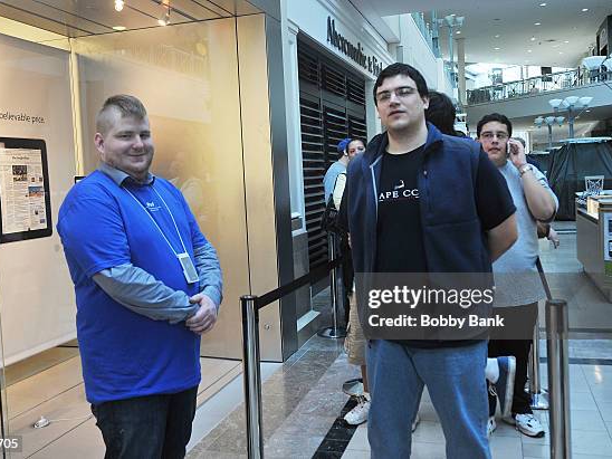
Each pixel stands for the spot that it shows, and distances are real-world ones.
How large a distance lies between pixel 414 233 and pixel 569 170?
57.9ft

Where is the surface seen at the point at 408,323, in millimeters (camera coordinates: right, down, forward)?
(343, 315, 2066)

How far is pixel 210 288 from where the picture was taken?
2136 mm

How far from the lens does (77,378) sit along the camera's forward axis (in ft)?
13.5

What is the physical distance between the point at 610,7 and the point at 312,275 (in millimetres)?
24939

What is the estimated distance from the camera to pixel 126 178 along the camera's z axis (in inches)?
78.2

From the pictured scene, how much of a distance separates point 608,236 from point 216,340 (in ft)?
14.9

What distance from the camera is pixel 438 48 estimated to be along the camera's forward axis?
20436 mm

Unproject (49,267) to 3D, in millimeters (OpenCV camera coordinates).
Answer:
(-1623, 240, 3851)

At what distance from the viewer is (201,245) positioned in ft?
7.58

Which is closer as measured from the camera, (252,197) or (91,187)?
(91,187)

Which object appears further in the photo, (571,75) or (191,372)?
(571,75)

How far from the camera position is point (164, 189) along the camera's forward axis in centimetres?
216

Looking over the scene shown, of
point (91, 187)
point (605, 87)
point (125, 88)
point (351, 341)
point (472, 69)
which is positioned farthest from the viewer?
point (472, 69)

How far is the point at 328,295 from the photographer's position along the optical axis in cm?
717

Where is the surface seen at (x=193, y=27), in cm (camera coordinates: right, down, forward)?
(-87, -156, 473)

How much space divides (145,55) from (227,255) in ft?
5.40

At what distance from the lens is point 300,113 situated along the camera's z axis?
6.59m

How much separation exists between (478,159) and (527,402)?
76.4 inches

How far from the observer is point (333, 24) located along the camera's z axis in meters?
7.45

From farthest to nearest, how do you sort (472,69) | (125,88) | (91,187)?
(472,69)
(125,88)
(91,187)

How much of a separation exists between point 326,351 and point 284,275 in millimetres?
783

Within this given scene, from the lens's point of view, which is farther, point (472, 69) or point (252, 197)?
point (472, 69)
